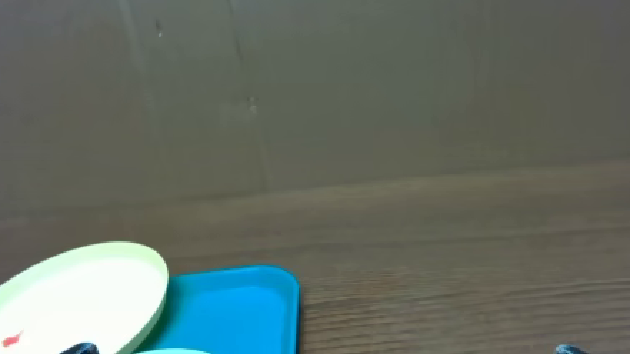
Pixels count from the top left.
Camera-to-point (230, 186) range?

661mm

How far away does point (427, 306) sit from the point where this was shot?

377mm

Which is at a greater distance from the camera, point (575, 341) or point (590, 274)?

Point (590, 274)

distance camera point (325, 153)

624mm

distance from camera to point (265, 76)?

597mm

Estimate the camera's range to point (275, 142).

628mm

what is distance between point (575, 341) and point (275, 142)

424mm

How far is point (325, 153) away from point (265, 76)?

126mm

